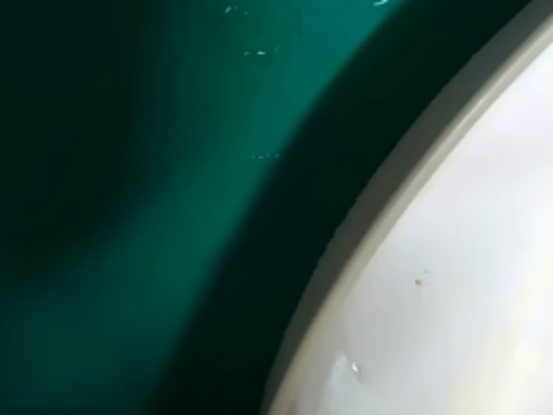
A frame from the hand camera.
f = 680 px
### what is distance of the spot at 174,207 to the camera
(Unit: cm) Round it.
8 centimetres

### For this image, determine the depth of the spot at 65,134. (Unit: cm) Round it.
7 centimetres

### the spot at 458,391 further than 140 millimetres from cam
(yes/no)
no

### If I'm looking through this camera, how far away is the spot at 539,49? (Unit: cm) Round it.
8 centimetres

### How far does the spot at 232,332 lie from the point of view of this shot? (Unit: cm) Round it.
8 centimetres

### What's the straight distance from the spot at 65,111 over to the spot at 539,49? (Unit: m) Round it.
0.05 metres

